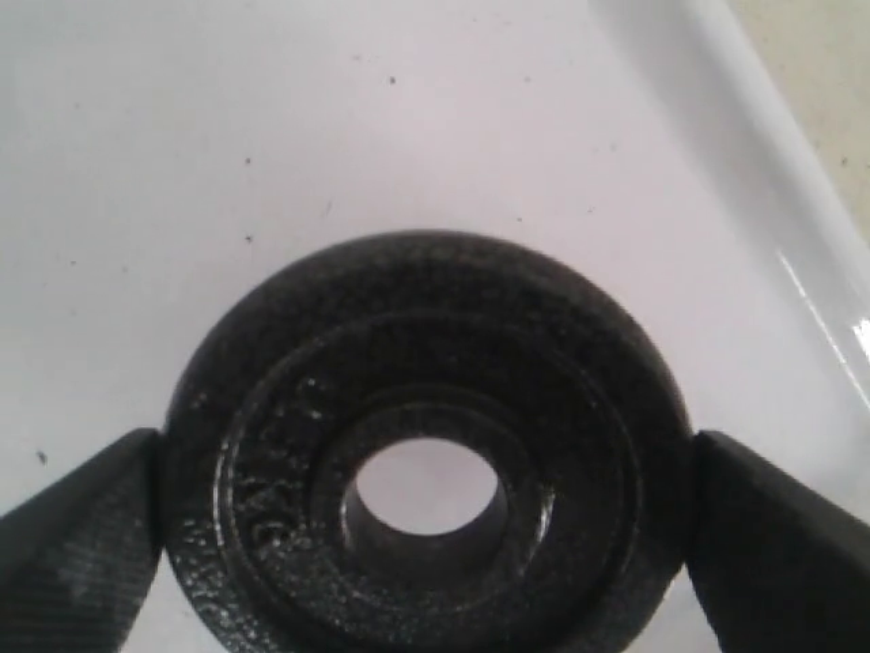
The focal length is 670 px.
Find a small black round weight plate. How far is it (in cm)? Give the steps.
Position in the image: (469, 340)
Endpoints: (166, 442), (688, 442)
Span in pixels = 688 - 166 = 522 px
Physical span ~ 8.2 cm
Distance = focal length * physical span / span in pixels = 670 * 8.2 / 522 = 10.5 cm
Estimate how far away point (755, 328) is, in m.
0.17
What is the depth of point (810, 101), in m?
0.16
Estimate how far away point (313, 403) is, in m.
0.11
